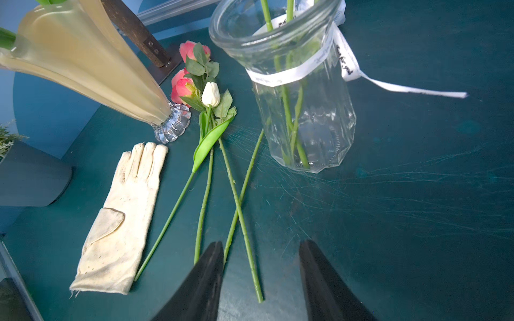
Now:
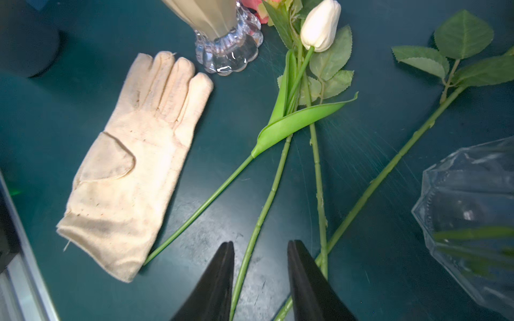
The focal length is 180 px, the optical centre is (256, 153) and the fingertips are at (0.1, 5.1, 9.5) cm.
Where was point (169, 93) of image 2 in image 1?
[142, 164]
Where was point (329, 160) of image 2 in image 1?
[234, 152]
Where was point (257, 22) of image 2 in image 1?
[186, 108]
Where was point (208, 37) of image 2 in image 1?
[157, 124]
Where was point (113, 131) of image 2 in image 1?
[109, 204]
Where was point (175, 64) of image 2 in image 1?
[144, 147]
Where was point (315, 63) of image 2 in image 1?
[217, 111]
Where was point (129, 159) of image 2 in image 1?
[120, 215]
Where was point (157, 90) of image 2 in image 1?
[135, 166]
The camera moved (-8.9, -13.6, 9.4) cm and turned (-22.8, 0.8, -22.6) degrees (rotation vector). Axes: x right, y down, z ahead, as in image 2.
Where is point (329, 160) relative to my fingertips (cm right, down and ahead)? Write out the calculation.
Match in image 1: (234, 152)
Lens distortion: small
Without the rotation = (234, 152) rotated by (22.8, -0.8, 22.6) degrees = (247, 68)
Shift in y = 68 − 160 = -92 px
Pixels from centre = 68 − 153 = -85 px
Depth = (focal length × move down − pixels from centre × move ahead) ÷ shift = (180 × (-13.6) − (-85) × 9.4) ÷ (-92) = (-2448 − (-799)) ÷ (-92) = -1649 ÷ (-92) = 17.9 cm
Right of the camera = (x − centre x) × depth ÷ focal length = (329 − 256) × 17.9 ÷ 180 = 7.3 cm
Down from the camera = (y − centre y) × depth ÷ focal length = (160 − 153) × 17.9 ÷ 180 = 0.7 cm
Offset = (right, down, depth) − fingertips = (7.3, 0.7, 17.9) − (0.1, 5.1, 9.5) = (7.2, -4.4, 8.4) cm
If I closed now, would that point be between the fingertips? no
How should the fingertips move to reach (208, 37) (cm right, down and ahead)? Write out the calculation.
Match in image 1: (157, 124)
Lens distortion: small, but non-square pixels can throw off triangulation
Estimated depth ≈ 20.7 cm
Right of the camera ≈ -5.6 cm
Down from the camera ≈ -12.3 cm
Offset = (right, down, depth) − fingertips = (-5.6, -12.3, 20.7) − (0.1, 5.1, 9.5) = (-5.7, -17.4, 11.2) cm
If I closed now, would that point be between the fingertips? no
